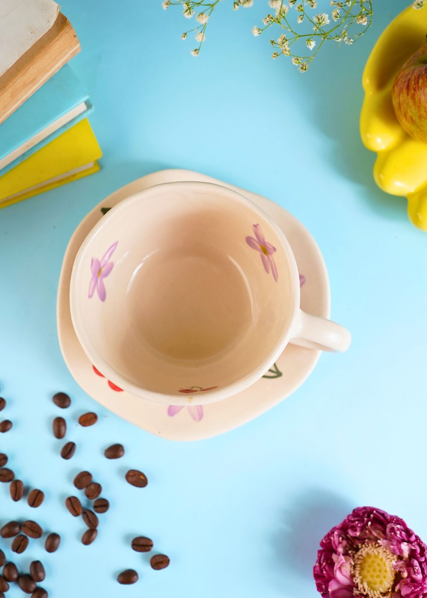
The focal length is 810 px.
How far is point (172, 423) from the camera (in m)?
0.426
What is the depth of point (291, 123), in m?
0.478
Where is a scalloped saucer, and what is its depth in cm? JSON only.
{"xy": [222, 409], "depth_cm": 42.5}
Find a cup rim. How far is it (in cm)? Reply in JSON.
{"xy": [162, 396], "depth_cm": 37.1}
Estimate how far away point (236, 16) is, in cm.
48.0
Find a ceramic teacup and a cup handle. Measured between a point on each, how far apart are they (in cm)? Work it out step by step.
Ceramic teacup: pixel (189, 294), depth ≈ 44.6 cm
Cup handle: pixel (320, 333), depth ≈ 38.0 cm
Gap in the image plane ≈ 6.6 cm
Depth gap = 44.6 − 38.0 = 6.6 cm
Straight-line distance = √(gap in the image plane² + depth gap²) = √(6.6² + 6.6²) = 9.3 cm
